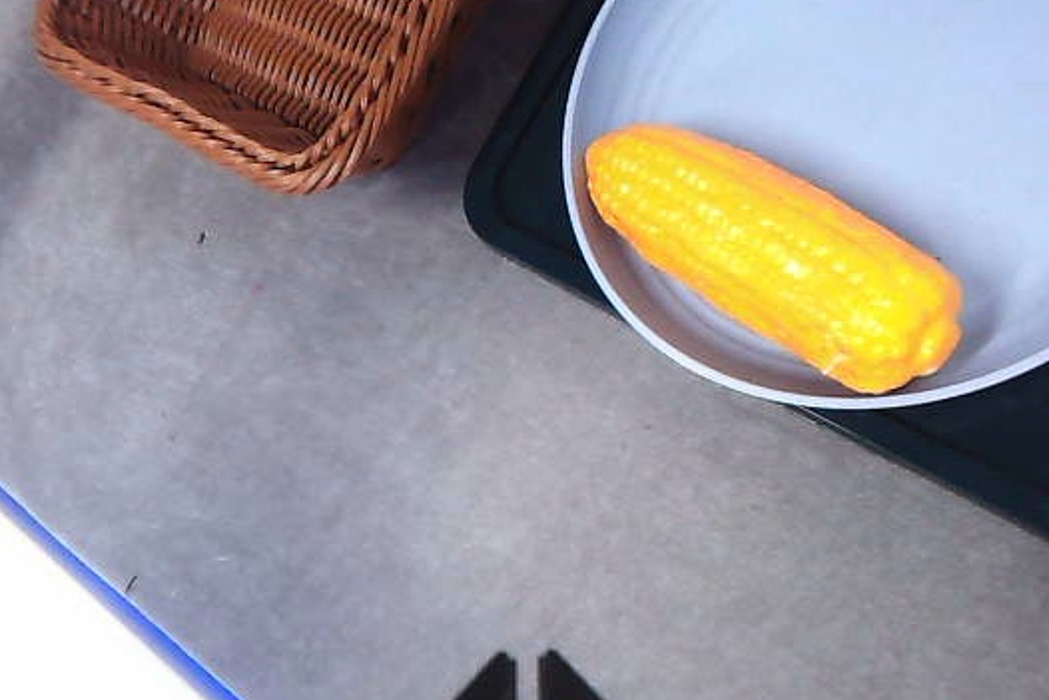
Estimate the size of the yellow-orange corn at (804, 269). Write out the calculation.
True span ≈ 13.4 cm
Endpoints: (595, 142), (946, 356)
Span in pixels = sqrt((946 - 595)^2 + (356 - 142)^2) = 411 px
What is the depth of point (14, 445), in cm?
44.4
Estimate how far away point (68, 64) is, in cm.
37.9
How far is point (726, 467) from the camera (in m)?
0.310
